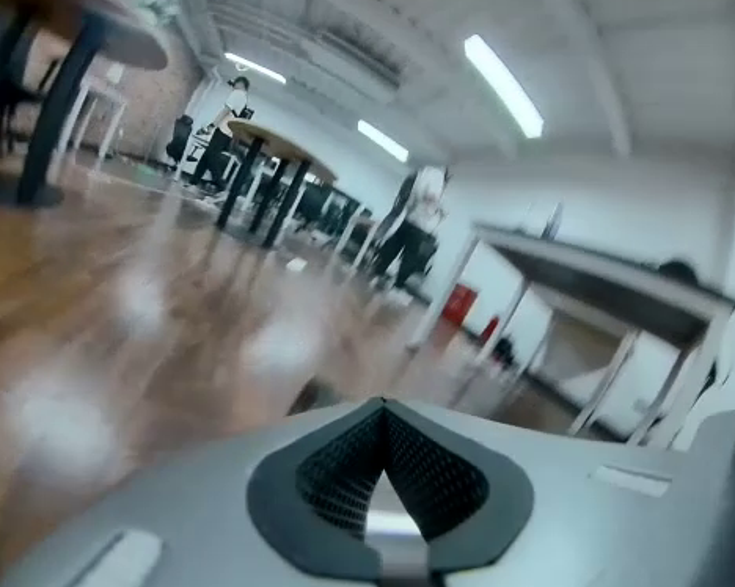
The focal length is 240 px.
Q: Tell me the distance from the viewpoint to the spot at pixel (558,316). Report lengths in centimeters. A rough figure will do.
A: About 214 centimeters from the camera.
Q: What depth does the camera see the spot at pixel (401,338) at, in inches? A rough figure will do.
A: It's about 50 inches away.
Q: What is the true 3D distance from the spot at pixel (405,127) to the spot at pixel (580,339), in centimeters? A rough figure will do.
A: ~452 centimeters
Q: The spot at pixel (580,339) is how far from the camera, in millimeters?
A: Estimated at 1871 millimeters.
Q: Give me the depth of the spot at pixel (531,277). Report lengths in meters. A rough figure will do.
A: Around 1.44 meters.
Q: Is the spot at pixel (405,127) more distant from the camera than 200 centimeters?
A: yes
